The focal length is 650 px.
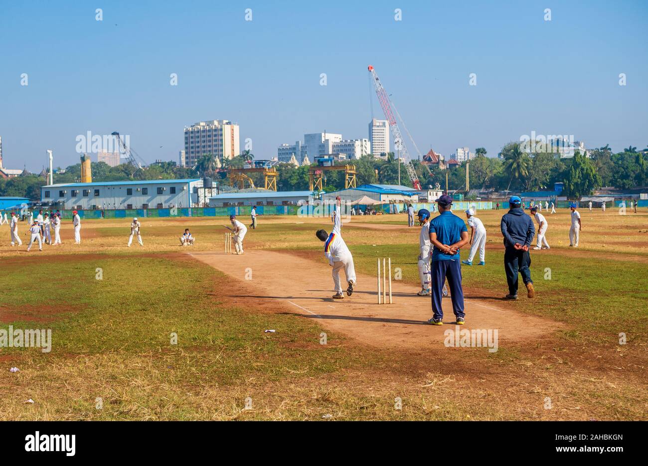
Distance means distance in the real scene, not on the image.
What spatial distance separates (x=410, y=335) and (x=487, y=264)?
41.7 ft

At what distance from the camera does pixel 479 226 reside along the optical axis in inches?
856

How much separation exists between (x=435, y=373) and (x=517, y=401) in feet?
5.15

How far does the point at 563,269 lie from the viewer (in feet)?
71.6

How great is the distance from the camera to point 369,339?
11.2m

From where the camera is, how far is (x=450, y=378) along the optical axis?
855 centimetres

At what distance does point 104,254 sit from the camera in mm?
33062

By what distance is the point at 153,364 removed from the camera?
9664 millimetres

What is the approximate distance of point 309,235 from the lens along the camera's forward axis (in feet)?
154

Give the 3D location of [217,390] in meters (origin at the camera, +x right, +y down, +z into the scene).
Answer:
(-1.33, 1.96, 8.13)

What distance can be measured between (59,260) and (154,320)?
60.6ft

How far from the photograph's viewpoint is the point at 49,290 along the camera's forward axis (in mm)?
18922

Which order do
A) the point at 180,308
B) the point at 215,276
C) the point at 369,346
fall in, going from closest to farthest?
the point at 369,346, the point at 180,308, the point at 215,276

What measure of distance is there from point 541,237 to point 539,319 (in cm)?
1716

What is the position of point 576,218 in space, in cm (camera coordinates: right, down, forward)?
(1194, -71, 3092)

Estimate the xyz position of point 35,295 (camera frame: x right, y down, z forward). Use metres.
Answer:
(-7.88, 1.71, 17.84)

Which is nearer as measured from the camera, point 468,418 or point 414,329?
point 468,418

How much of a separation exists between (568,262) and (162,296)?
49.4ft

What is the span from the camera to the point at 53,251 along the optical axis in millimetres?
35406

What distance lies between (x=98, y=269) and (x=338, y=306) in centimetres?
1322
